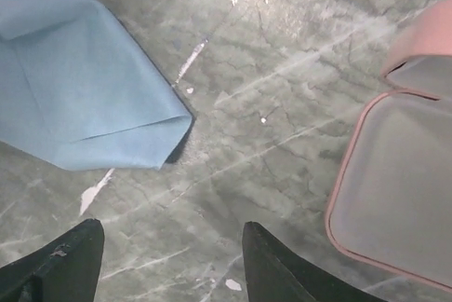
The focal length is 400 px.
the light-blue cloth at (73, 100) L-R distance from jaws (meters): left by 0.050
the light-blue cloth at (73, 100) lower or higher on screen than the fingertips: higher
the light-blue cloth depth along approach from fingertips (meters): 0.075
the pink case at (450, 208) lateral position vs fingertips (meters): right by 0.115
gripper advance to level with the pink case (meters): 0.015
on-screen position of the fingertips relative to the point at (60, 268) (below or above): above
